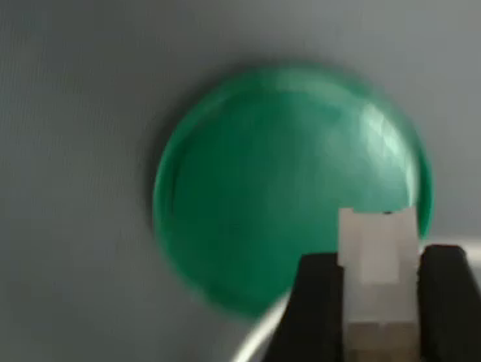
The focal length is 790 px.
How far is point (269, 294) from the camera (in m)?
0.256
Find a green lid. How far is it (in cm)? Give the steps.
Pixel: (286, 145)
Edge pixels: (159, 238), (405, 118)
Apparent size = √((405 − 159)² + (238 − 118)²) = 274 px
Physical size ≈ 8.5 cm
Distance = focal length × physical size / apparent size = 790 × 8.5 / 274 = 24.5 cm
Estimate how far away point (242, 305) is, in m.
0.256
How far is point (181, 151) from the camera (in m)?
0.241
